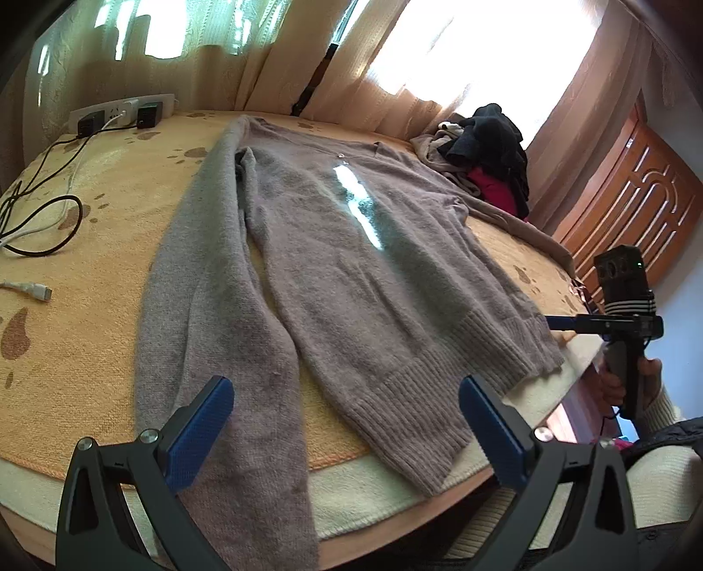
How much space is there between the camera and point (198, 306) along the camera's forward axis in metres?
0.14

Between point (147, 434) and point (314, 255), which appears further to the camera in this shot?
point (314, 255)

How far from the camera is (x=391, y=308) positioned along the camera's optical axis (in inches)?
7.90

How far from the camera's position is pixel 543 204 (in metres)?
0.92

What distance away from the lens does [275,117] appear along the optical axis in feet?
1.54

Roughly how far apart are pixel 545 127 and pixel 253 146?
42.40 inches

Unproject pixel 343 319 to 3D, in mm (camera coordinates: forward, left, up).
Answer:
(177, 2, -13)

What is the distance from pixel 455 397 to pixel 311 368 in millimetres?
99

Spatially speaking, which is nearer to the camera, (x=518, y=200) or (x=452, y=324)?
(x=452, y=324)

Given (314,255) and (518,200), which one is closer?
(314,255)

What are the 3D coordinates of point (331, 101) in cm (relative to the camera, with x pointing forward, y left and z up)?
(49.6, 3.4, 45.3)

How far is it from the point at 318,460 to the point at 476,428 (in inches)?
3.12

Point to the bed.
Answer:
[88, 263]

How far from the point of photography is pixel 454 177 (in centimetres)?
56.0

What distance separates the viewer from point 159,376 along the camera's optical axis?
0.364 ft

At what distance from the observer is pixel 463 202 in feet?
1.41

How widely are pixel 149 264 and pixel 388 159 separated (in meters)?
0.46

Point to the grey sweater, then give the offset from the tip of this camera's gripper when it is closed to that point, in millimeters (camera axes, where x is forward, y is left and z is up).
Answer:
(352, 246), offset (107, -5, 82)

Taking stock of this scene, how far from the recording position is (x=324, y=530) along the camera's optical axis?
96 millimetres
